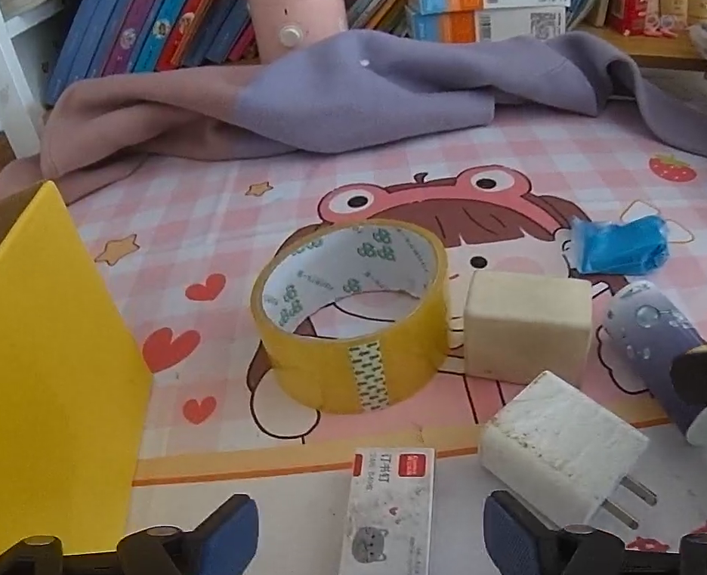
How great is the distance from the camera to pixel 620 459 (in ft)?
0.57

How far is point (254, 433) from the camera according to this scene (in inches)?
9.36

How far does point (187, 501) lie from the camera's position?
215 mm

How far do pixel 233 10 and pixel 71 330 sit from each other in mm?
433

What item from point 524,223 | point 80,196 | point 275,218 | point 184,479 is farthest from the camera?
point 80,196

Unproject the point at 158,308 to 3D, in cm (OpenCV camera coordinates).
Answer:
(-11.4, 1.0, 31.6)

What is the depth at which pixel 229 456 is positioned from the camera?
22.9 centimetres

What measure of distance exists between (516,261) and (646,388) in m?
0.11

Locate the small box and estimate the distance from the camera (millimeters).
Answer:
[388, 533], 177 millimeters

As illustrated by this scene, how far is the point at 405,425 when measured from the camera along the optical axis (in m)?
0.23

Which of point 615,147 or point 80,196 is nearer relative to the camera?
point 615,147

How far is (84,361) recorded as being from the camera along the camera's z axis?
20.6 cm

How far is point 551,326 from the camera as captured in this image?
0.691 ft

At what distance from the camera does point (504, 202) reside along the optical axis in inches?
13.73

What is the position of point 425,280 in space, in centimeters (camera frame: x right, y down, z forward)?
(3.4, -0.3, 26.9)

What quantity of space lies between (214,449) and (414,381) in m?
0.09

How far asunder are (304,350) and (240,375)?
59mm

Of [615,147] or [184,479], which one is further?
[615,147]
